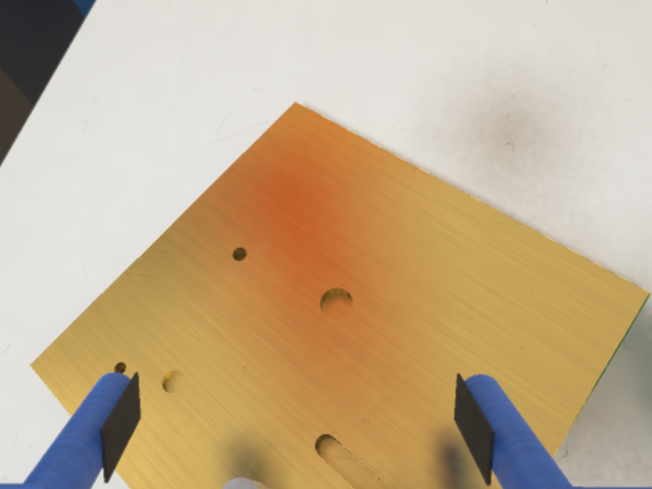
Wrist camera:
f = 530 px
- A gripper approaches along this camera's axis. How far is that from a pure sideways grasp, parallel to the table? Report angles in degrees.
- 62°
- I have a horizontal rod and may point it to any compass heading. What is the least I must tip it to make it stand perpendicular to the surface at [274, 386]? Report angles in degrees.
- 90°
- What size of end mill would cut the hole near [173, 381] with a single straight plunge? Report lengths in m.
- 0.009 metres
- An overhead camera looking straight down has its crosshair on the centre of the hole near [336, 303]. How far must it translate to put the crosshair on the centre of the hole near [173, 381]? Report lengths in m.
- 0.069 metres
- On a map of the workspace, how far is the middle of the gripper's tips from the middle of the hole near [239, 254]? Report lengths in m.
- 0.078 metres
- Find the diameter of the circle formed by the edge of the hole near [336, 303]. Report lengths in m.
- 0.013 metres
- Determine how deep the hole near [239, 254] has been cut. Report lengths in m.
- 0.009 metres
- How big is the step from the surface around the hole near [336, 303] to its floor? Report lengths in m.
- 0.006 metres
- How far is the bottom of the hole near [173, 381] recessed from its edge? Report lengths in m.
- 0.004 metres
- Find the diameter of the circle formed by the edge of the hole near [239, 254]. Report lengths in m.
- 0.006 metres
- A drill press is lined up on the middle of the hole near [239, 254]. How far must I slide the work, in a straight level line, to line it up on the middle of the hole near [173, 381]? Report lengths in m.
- 0.057 metres
